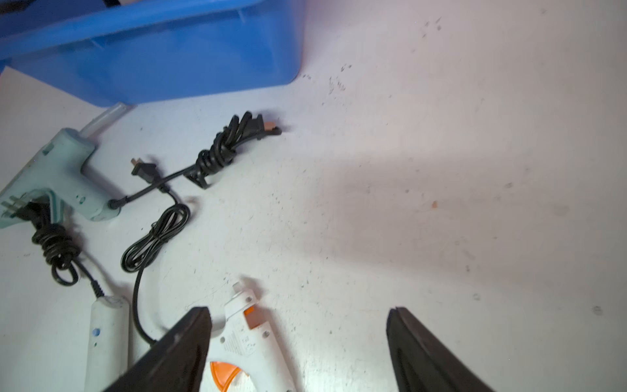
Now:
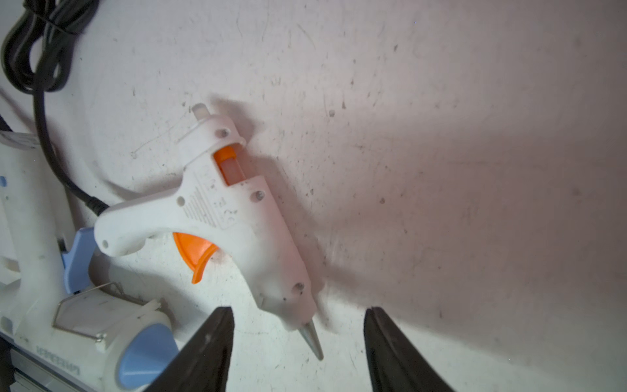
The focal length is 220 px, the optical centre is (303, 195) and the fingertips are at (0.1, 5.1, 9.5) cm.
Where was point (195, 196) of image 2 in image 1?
[231, 336]
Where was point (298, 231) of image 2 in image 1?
[287, 354]
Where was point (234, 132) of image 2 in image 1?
[254, 297]
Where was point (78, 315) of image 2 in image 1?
out of view
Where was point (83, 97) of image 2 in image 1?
[160, 272]
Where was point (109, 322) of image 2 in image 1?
out of view
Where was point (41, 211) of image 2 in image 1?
[116, 353]
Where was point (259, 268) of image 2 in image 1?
[266, 380]
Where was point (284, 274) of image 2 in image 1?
[280, 384]
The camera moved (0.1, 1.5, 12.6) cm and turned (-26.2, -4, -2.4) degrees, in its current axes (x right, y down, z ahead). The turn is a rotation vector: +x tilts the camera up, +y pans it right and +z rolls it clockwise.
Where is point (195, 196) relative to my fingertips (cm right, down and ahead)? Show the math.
Same point in image 1: (231, 336)
Lens distortion: small
Without the rotation = (231, 336) rotated by (26.2, 4, 2.4) degrees = (254, 216)
Parallax in x = 254 - 195 = 59 px
Pixels from centre = 254 - 303 = -49 px
Depth = (focal length * move right - pixels from centre * move ahead) / parallax = (220 * 0.1 - (-49) * 12.6) / 59 = (22 - (-617.4)) / 59 = 639.4 / 59 = 10.8 cm
Right of the camera = (x - centre x) * depth / focal length = (195 - 303) * 10.8 / 220 = -5.3 cm
Down from the camera = (y - centre y) * depth / focal length = (196 - 195) * 10.8 / 220 = 0.0 cm
Offset = (right, down, depth) - fingertips = (-5.3, 0.0, 10.8) - (0.1, 5.1, 9.5) = (-5.4, -5.1, 1.3) cm
Would closing now pinch that exact spot? no
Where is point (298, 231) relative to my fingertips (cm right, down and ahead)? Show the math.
Same point in image 1: (287, 354)
Lens distortion: small
Without the rotation = (287, 354) rotated by (26.2, 4, 2.4) degrees = (301, 232)
Parallax in x = 301 - 298 = 3 px, too small to triangulate
Depth ~ 12.1 cm
Right of the camera ~ -0.3 cm
Down from the camera ~ 1.8 cm
Offset = (right, down, depth) - fingertips = (-0.3, 1.8, 12.1) - (0.1, 5.1, 9.5) = (-0.4, -3.3, 2.6) cm
Would closing now pinch that exact spot? no
